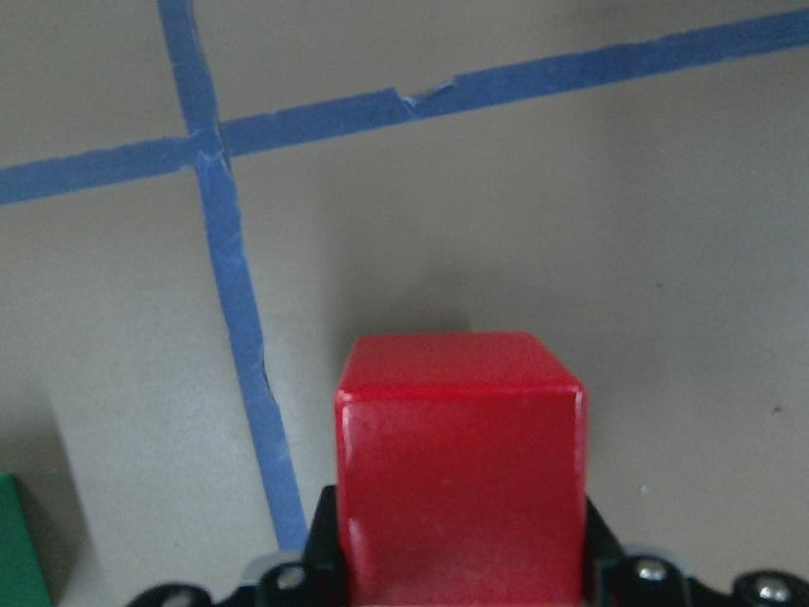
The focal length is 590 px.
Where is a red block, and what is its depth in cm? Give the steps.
Position in the image: (462, 424)
Opposite edges: (338, 469), (584, 469)
Size in the image = 584 − 338 = 246 px
Actual size ≈ 4.9 cm
Depth = focal length × actual size / size in the image = 590 × 4.9 / 246 = 11.8 cm
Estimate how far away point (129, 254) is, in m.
0.17
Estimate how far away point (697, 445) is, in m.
0.18
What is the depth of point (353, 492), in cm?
11.6
